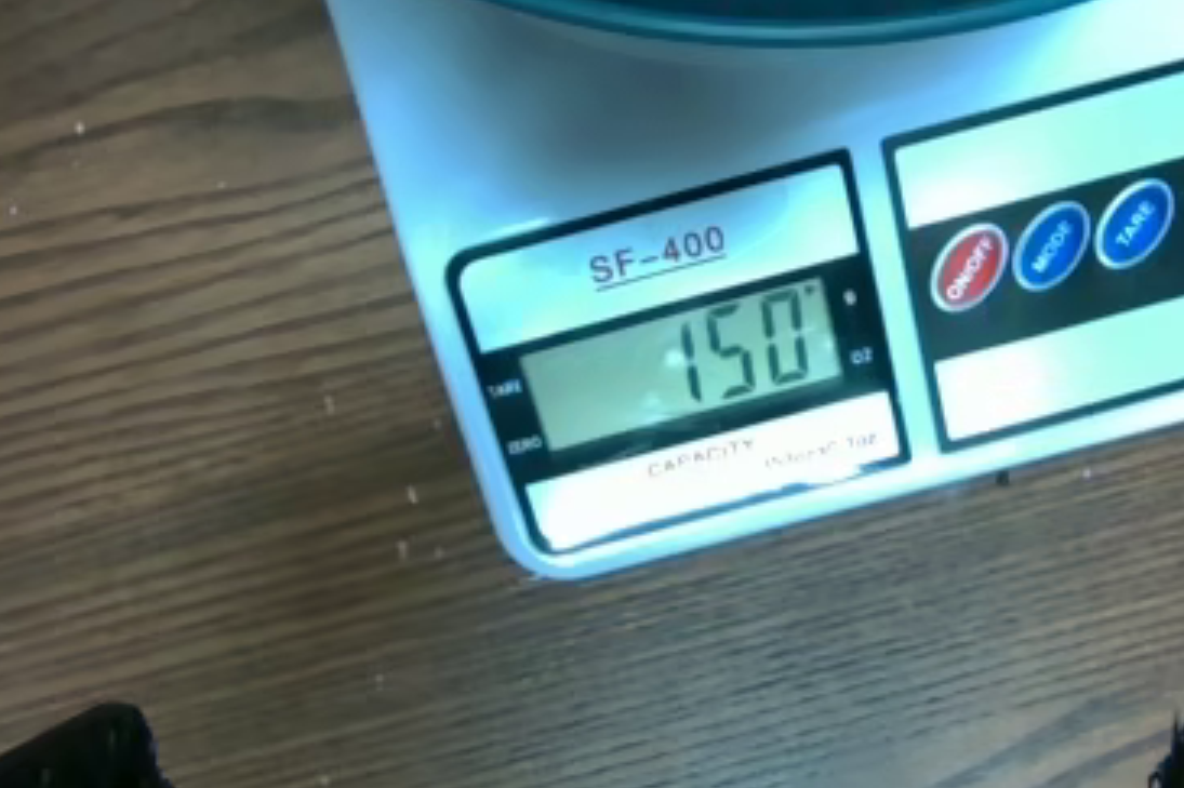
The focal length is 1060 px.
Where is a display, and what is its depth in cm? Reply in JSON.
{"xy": [724, 355], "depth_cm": 18.0}
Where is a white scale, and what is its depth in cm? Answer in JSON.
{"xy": [825, 277], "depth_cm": 17.6}
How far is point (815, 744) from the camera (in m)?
0.212
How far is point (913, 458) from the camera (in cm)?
18.7
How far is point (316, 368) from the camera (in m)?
0.195
